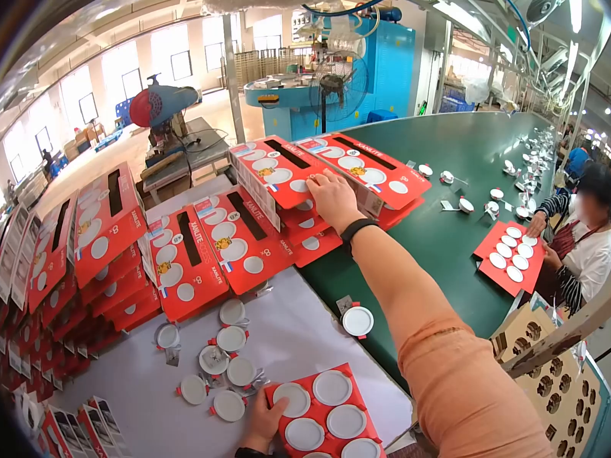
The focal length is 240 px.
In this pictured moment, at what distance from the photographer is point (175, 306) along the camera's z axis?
1.569 ft

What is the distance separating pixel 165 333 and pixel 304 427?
0.43 m

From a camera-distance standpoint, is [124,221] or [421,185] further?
[421,185]

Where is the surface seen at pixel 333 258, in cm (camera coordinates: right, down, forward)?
(7.8, 8.2, 64.7)

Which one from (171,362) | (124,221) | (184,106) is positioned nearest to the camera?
(124,221)

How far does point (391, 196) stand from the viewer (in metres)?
0.53

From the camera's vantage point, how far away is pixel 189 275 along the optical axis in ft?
1.74

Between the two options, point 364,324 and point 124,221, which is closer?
point 124,221

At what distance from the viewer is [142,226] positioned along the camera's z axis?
0.32 metres

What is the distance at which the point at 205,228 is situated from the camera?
637 millimetres

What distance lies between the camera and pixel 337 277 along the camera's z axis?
62.5 cm

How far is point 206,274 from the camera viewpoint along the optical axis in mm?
531

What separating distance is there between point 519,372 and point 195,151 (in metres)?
1.72

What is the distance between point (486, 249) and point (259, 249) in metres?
0.74

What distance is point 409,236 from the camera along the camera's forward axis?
0.76 metres

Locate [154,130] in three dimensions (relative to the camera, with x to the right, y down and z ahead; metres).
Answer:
(-1.034, -0.667, 1.256)

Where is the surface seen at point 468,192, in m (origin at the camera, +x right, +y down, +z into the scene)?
(0.822, -0.196, 0.977)

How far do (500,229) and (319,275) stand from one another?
77.4 cm

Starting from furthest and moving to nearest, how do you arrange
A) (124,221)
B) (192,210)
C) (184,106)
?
1. (184,106)
2. (192,210)
3. (124,221)

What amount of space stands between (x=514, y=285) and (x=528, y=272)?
10.6cm

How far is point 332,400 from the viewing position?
0.35 m

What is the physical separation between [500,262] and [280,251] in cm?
71.7

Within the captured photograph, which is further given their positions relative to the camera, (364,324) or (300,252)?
(300,252)
